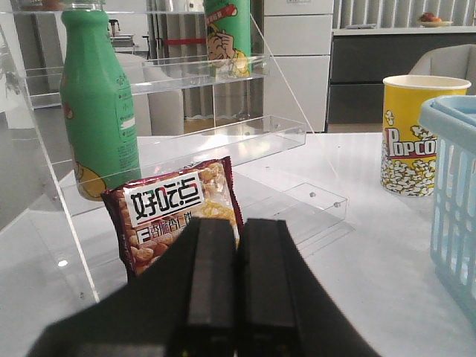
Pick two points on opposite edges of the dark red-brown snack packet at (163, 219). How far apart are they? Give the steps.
True span ~ 13.4 cm
Edges: (116, 234), (235, 198)
Span in pixels = sqrt((235 - 116)**2 + (234 - 198)**2) = 124 px
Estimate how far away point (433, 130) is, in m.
0.341
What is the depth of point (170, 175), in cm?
36.8
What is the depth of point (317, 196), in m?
0.602
